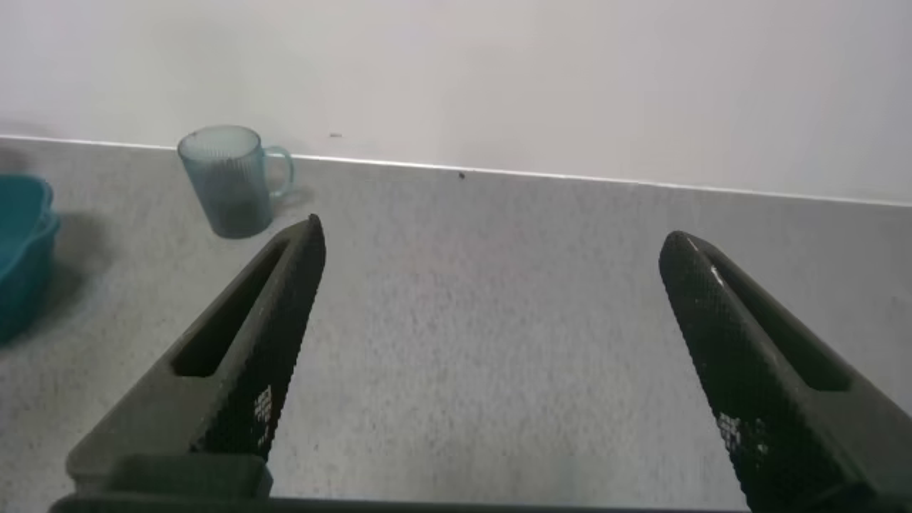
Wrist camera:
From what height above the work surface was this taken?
370 mm.
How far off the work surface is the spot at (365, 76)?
128 mm.
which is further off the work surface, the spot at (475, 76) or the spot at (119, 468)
The spot at (119, 468).
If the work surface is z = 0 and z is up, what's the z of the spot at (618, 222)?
0 mm.
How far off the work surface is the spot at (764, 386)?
302 mm.
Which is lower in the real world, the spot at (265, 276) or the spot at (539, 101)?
The spot at (539, 101).
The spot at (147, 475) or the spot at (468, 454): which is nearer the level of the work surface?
The spot at (468, 454).
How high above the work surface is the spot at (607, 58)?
177 mm.
